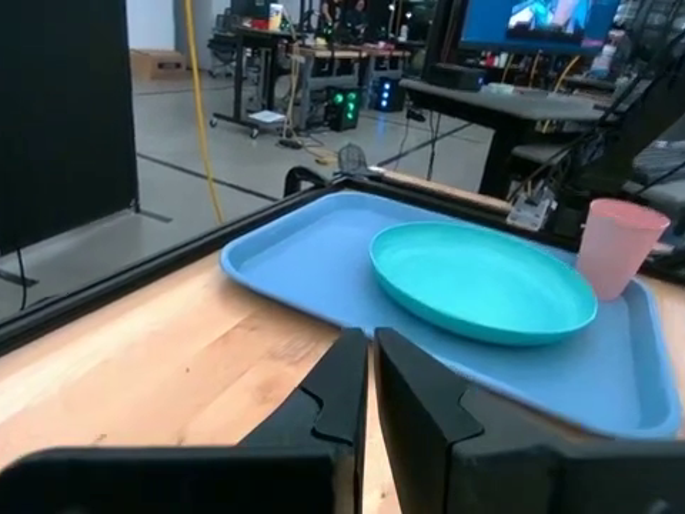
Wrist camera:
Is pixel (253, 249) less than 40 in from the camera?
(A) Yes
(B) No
A

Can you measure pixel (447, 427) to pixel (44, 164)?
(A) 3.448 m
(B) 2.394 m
B

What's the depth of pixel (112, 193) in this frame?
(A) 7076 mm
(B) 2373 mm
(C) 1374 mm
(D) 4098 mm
B

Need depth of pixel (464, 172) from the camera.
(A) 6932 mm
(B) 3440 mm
B

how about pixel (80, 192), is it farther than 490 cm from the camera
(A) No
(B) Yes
A

